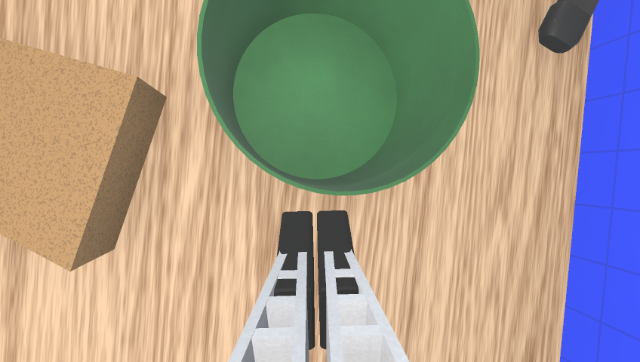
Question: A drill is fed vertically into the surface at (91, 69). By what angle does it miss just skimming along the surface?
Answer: 65 deg

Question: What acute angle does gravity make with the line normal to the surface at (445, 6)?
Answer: 90 deg

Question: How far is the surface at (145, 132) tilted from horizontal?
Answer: 90 deg

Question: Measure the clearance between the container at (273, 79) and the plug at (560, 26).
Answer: 94 mm

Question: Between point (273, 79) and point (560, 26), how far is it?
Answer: 172 mm

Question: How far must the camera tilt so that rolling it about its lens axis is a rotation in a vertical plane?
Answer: 82 deg

